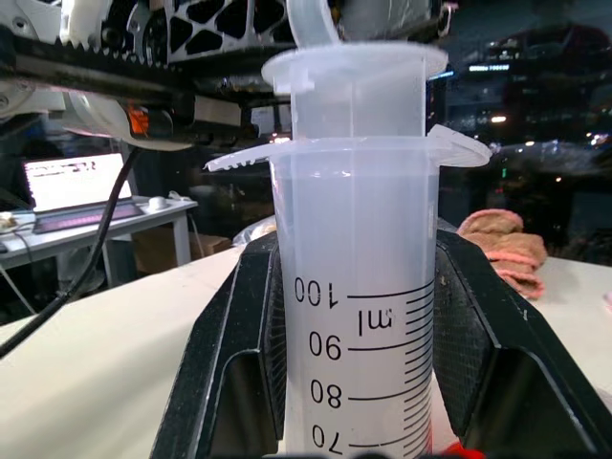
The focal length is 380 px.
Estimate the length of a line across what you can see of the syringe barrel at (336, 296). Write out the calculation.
Actual size ≈ 2.9 cm
Edges: (285, 295), (433, 299)
Size in the image = sqrt((433 - 285)^2 + (299 - 295)^2) = 148 px
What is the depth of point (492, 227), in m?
0.554
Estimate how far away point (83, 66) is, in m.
0.092
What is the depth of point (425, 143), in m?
0.068
